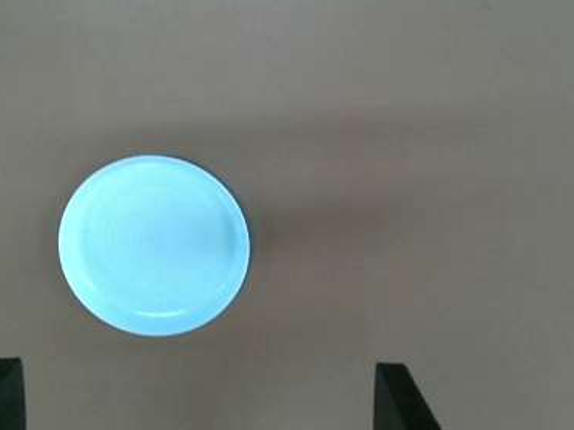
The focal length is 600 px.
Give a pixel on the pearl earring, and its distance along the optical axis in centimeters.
The camera can't see the pearl earring from here.
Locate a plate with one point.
153,245
